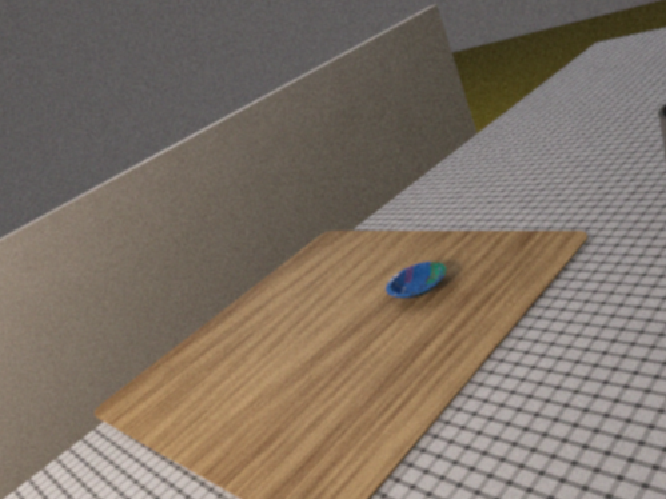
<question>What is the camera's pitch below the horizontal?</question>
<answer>21°</answer>
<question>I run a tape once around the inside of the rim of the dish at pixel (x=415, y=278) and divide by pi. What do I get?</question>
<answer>4.7 centimetres</answer>
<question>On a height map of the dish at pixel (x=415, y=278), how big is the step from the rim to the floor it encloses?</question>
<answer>0.7 centimetres</answer>
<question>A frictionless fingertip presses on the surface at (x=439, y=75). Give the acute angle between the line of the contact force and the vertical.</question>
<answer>90°</answer>
